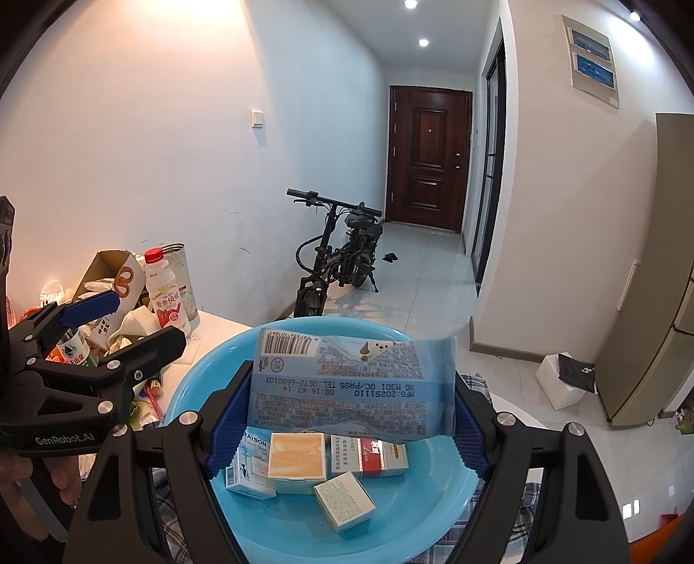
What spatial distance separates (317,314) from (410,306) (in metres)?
0.855

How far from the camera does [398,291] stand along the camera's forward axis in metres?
2.161

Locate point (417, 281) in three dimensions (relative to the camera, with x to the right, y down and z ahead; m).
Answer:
(0.630, -0.101, 2.326)

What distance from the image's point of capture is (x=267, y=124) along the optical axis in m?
1.146

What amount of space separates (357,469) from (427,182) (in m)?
3.811

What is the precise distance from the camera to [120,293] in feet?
1.311

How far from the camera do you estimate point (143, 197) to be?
664 millimetres

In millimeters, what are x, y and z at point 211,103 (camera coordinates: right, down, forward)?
(-558, -775, 782)

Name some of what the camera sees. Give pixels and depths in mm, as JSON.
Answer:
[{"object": "light blue basin", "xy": [204, 382], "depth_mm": 248}, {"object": "pale blue wet wipe pack", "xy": [351, 382], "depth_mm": 87}]

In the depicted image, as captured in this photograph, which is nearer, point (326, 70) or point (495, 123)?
point (326, 70)

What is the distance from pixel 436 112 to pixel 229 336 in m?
3.799

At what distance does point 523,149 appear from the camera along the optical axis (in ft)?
2.978

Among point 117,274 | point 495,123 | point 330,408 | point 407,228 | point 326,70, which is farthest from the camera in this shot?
point 407,228

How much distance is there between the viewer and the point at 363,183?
2.740m

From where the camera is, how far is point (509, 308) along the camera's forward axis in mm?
1291

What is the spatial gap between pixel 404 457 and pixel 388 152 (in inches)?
153.05

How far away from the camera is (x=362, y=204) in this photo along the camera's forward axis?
4.324 feet

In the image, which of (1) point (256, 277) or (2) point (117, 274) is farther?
(1) point (256, 277)
